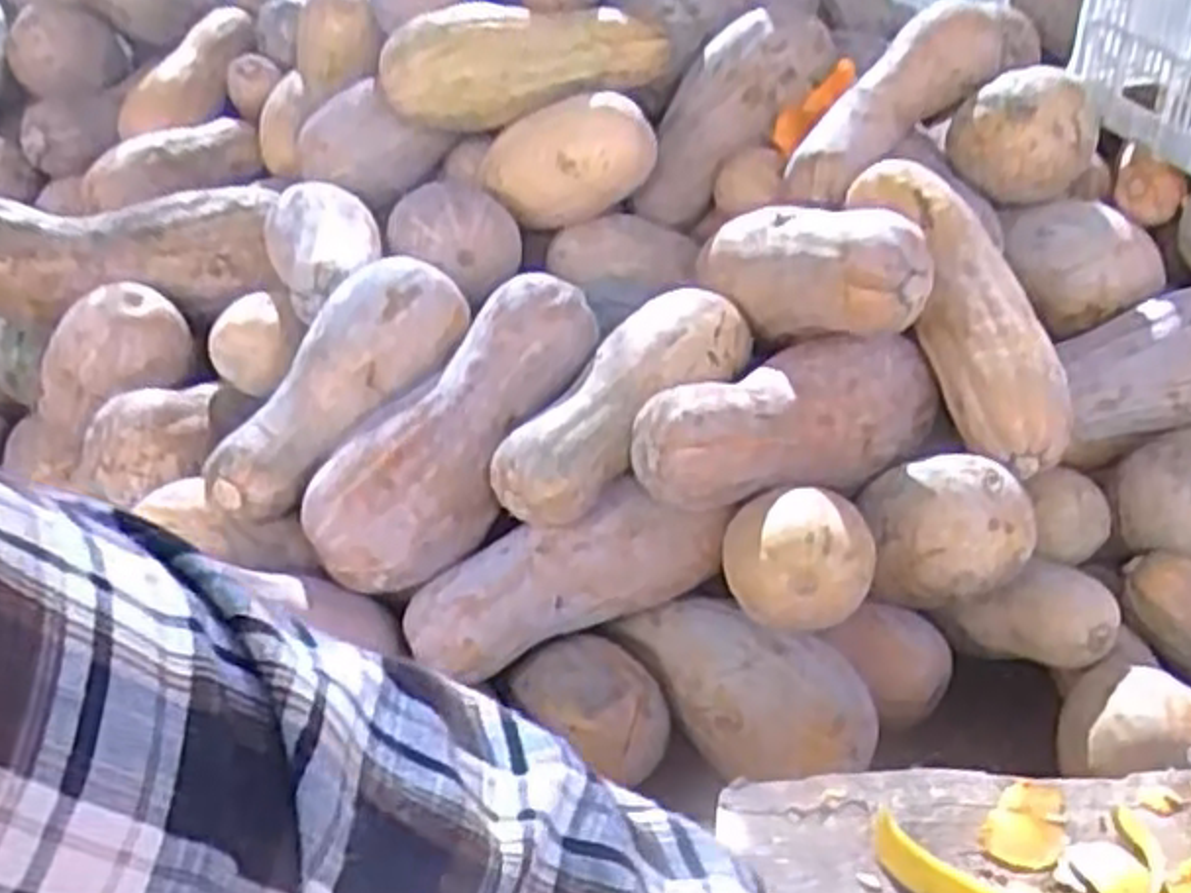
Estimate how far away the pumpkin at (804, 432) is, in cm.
130.1
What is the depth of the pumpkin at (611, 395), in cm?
127.9
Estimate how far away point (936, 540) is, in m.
1.207
